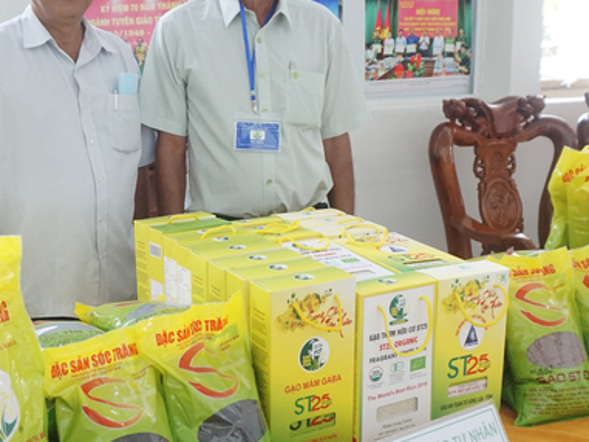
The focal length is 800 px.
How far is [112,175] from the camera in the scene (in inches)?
74.9

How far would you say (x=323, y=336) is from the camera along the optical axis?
113 centimetres

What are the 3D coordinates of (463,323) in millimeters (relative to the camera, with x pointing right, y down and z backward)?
(262, 160, -1241)

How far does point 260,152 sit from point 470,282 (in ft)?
2.99

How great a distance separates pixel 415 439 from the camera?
1142 mm

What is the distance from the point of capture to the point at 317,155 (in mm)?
2132

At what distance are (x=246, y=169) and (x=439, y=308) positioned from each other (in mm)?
922

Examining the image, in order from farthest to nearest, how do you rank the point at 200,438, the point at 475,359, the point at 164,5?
the point at 164,5, the point at 475,359, the point at 200,438

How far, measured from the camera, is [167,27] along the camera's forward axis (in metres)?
2.03

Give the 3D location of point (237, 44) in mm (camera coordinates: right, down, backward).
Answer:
(-146, -453, -2027)

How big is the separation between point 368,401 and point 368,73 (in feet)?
7.70

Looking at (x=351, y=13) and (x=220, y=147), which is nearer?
(x=220, y=147)

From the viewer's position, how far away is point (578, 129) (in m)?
3.28

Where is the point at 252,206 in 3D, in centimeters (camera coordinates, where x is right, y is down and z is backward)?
(-11, -4, -205)

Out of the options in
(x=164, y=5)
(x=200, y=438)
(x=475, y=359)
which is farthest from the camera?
(x=164, y=5)

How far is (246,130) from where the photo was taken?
2.01 m

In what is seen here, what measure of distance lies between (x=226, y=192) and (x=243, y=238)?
0.69 m

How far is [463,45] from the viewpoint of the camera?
3.51 meters

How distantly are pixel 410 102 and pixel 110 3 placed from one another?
1.32m

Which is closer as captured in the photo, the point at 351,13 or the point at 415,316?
the point at 415,316

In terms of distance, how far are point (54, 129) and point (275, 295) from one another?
97 cm

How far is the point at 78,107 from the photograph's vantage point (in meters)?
1.86

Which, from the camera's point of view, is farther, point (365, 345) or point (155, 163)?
point (155, 163)
